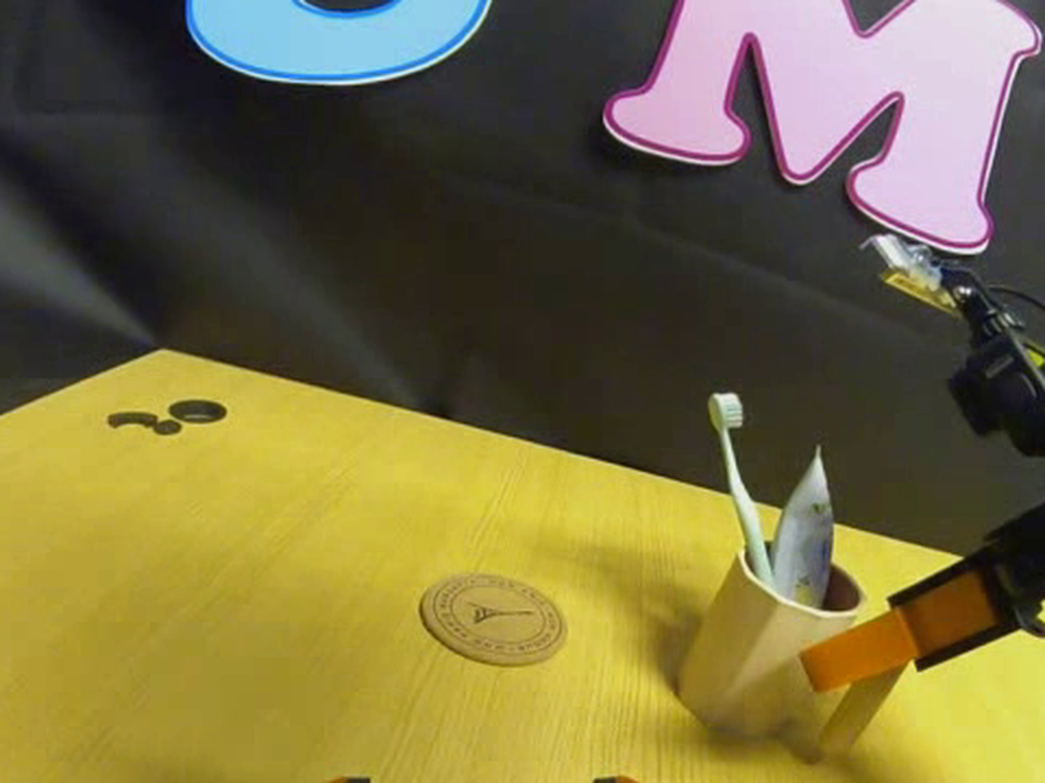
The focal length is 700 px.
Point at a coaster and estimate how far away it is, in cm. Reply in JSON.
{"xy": [493, 618], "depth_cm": 42.9}
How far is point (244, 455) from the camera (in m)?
0.561
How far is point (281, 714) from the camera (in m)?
0.312
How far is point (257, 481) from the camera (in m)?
0.528
